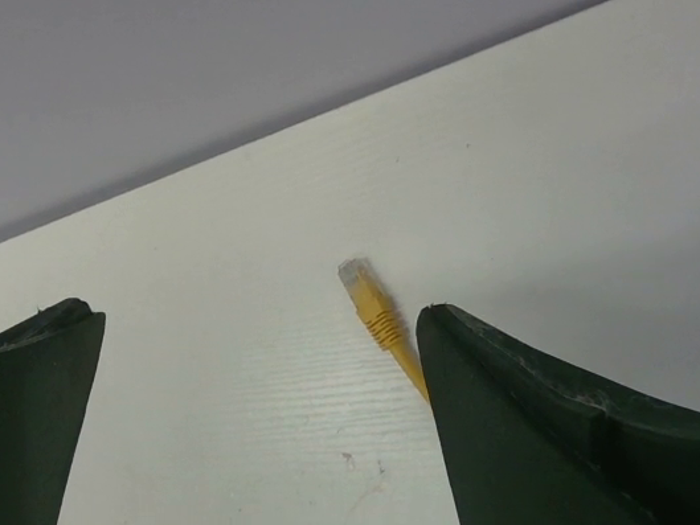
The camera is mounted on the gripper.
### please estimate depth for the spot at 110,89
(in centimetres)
23.9 centimetres

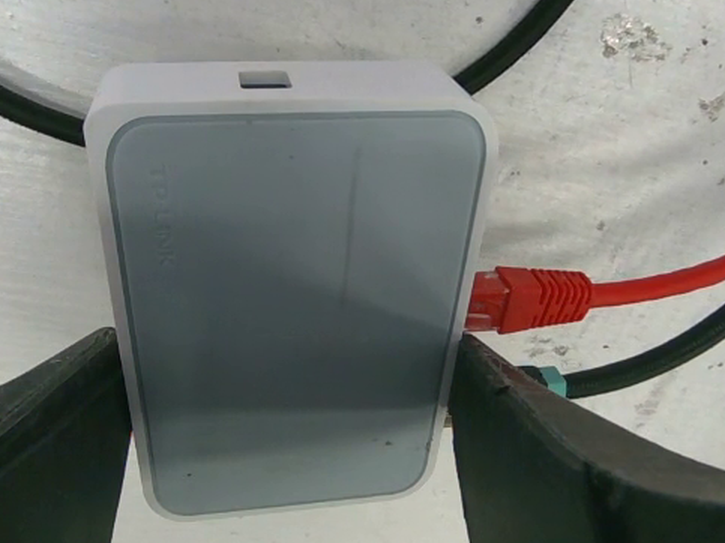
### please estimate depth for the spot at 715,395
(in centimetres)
25.7 centimetres

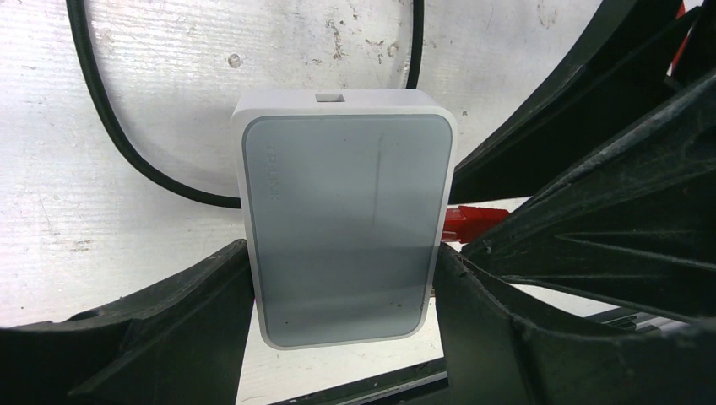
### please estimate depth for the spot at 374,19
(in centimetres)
22.5 centimetres

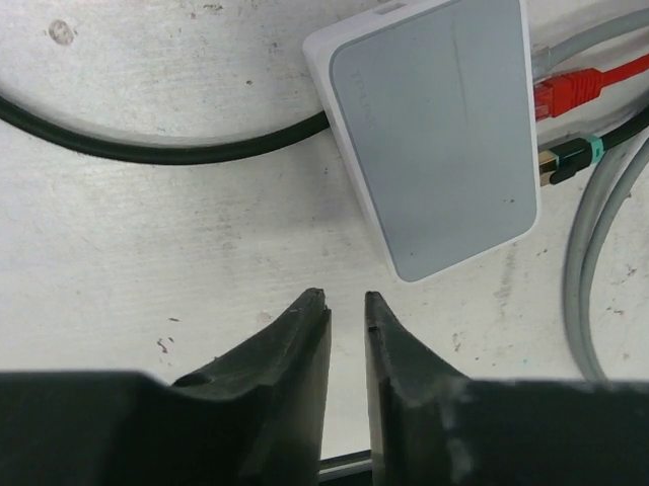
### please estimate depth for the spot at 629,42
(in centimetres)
17.2 centimetres

